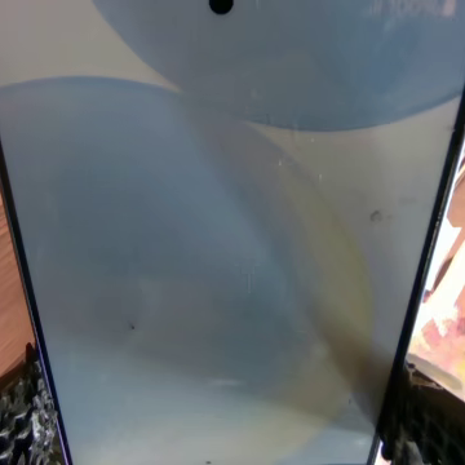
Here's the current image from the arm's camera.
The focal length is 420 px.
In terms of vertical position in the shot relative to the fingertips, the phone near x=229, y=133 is further up.
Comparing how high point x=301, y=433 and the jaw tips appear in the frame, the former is lower.
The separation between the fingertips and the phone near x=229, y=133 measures 6 centimetres.
